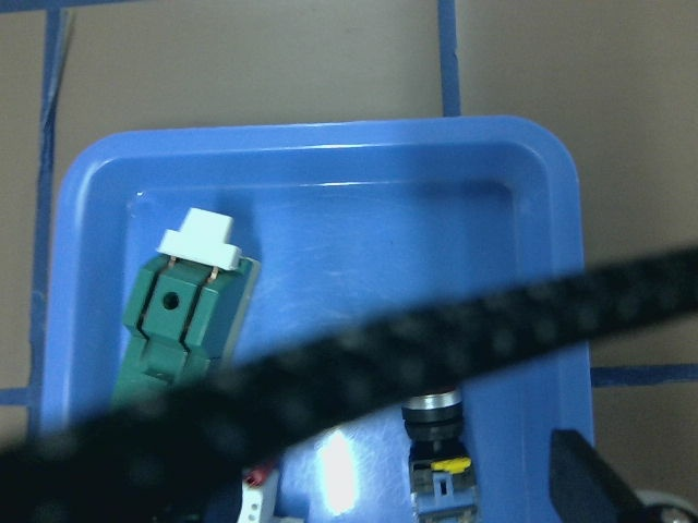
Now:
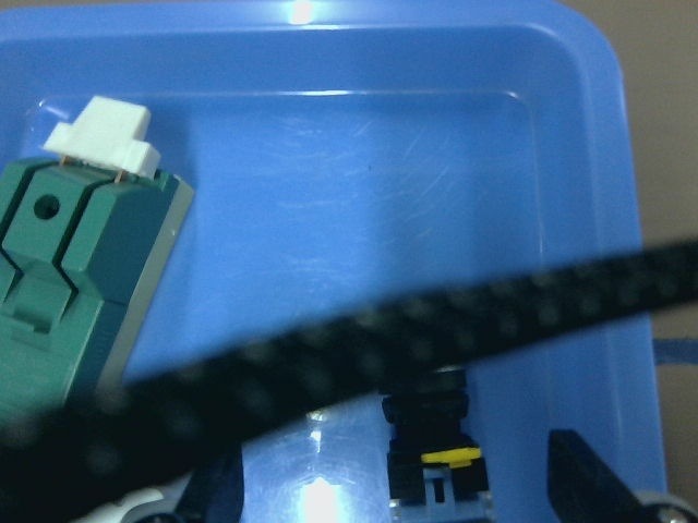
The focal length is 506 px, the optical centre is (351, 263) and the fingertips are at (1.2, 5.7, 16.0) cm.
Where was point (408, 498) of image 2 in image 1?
[422, 491]
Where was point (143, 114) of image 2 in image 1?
[228, 223]
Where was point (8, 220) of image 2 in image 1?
[144, 309]
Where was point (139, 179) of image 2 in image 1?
[229, 271]
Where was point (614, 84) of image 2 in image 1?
[571, 181]
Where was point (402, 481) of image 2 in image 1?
[419, 480]
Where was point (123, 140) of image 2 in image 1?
[217, 244]
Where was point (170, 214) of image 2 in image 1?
[247, 286]
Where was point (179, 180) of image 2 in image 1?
[252, 261]
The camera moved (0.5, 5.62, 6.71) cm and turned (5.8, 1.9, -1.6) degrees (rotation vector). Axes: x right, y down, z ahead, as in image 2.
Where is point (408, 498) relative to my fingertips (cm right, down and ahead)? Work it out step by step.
Same point in image 1: (422, 491)
Lens distortion: small
With the camera's turn undone = (422, 491) rotated by (-5.8, -1.9, 1.6) degrees = (401, 557)
Parallax in y = 557 - 498 = 59 px
Pixels from centre = 557 - 263 = 294 px
Depth = (focal length * move down - pixels from centre * move ahead) / parallax = (506 * 5.62 - 294 * 6.71) / 59 = (2843.72 - 1972.74) / 59 = 870.98 / 59 = 14.8 cm
Right of the camera = (x - centre x) * depth / focal length = (408 - 351) * 14.8 / 506 = 1.7 cm
Down from the camera = (y - centre y) * depth / focal length = (498 - 263) * 14.8 / 506 = 6.9 cm
From the fingertips = (right, down, depth) - fingertips = (1.7, 6.9, 14.8) - (1.2, 5.7, 16.0) = (0.5, 1.2, -1.2) cm
Between the fingers? yes
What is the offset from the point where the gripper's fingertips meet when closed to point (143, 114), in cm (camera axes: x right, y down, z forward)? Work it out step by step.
Same point in image 1: (228, 223)
Lens distortion: small
With the camera's turn undone = (228, 223) rotated by (-5.8, -1.9, 1.6) degrees = (211, 271)
Parallax in y = 271 - 114 = 157 px
Pixels from centre = 271 - 263 = 8 px
Depth = (focal length * move down - pixels from centre * move ahead) / parallax = (506 * 5.62 - 8 * 6.71) / 157 = (2843.72 - 53.68) / 157 = 2790.04 / 157 = 17.8 cm
Right of the camera = (x - centre x) * depth / focal length = (143 - 351) * 17.8 / 506 = -7.3 cm
Down from the camera = (y - centre y) * depth / focal length = (114 - 263) * 17.8 / 506 = -5.2 cm
From the fingertips = (right, down, depth) - fingertips = (-7.3, -5.2, 17.8) - (1.2, 5.7, 16.0) = (-8.5, -10.9, 1.8) cm
Between the fingers? no
